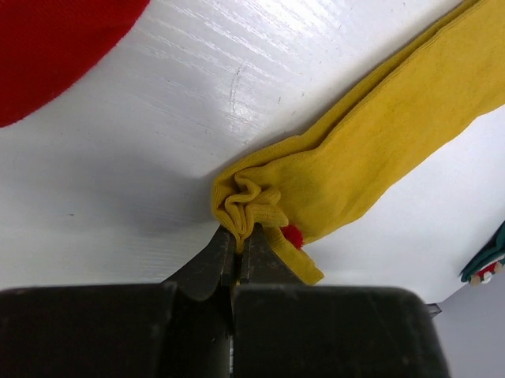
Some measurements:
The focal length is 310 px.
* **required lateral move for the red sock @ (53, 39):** Left
